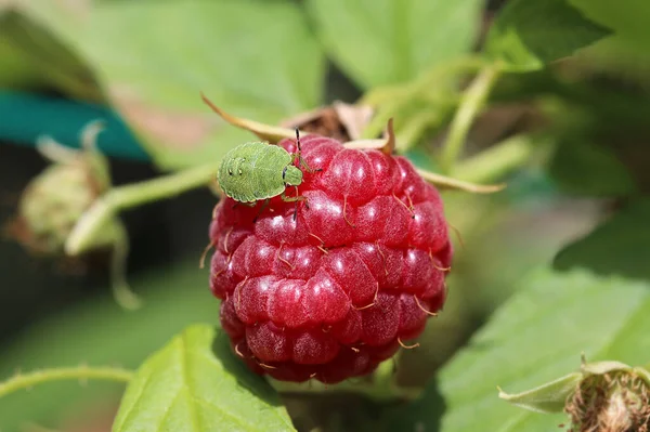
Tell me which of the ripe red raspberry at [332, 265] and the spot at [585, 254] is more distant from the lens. the spot at [585, 254]
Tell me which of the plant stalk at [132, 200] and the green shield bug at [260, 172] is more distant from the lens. the plant stalk
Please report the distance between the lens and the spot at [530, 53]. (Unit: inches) 4.6 in
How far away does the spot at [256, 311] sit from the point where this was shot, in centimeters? 10.2 cm
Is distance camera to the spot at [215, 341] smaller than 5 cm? no
